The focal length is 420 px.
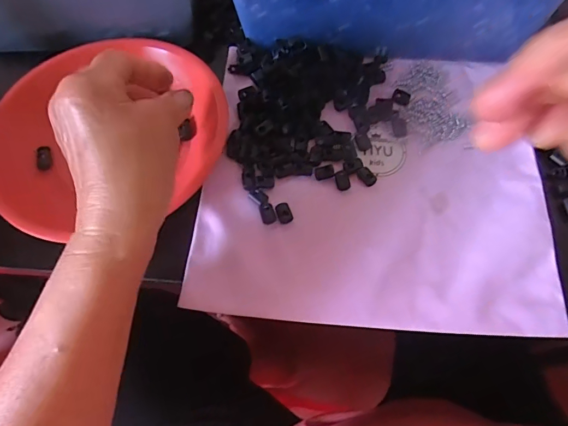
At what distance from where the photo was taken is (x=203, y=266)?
30.6 centimetres

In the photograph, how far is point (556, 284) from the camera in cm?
28.8

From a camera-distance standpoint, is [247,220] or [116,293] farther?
[247,220]

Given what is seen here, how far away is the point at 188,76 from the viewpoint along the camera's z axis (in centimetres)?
36.1

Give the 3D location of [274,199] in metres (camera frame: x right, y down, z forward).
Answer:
(-0.008, -0.011, 0.331)

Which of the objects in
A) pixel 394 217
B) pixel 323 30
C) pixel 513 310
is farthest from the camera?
pixel 323 30

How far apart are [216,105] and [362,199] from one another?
142mm

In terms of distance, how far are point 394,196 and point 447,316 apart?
0.10 m

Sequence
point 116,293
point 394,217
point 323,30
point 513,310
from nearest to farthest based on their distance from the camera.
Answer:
1. point 116,293
2. point 513,310
3. point 394,217
4. point 323,30

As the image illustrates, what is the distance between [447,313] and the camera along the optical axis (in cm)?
28.6

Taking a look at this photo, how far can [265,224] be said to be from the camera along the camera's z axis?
32.1 centimetres

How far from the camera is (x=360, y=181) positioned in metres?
0.33

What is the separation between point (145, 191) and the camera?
8.89 inches

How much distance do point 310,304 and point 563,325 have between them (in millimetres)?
168

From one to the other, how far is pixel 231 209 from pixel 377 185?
0.12 meters

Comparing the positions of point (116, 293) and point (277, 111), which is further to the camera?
point (277, 111)

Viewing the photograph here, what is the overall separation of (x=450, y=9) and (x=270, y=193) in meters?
0.20

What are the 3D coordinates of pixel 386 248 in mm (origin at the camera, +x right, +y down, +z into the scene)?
(76, 26, 312)

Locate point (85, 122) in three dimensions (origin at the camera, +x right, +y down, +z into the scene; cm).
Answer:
(-10.6, -4.8, 22.4)

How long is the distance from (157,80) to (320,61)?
0.485 ft

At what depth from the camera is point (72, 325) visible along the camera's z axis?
0.21 meters

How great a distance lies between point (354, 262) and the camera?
1.006 feet
